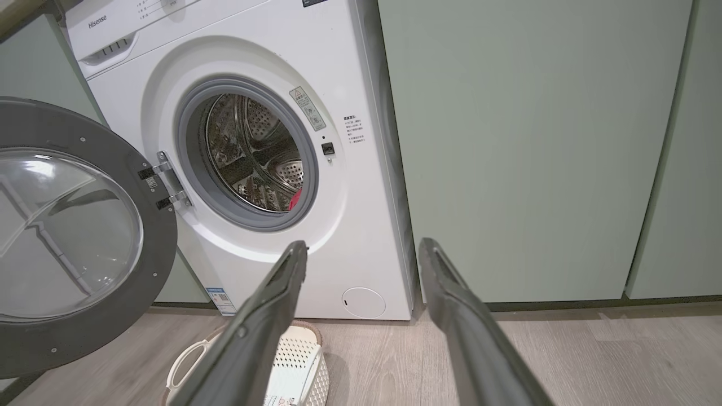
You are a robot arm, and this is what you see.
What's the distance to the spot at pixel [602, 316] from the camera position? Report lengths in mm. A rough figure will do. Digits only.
624
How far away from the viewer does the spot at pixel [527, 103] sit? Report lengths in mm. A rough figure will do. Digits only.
427
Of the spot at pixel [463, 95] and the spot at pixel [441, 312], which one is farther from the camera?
spot at pixel [463, 95]
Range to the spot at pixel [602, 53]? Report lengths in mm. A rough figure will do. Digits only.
380
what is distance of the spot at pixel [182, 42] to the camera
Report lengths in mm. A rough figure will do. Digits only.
485
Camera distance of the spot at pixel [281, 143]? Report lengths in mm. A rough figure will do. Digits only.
869
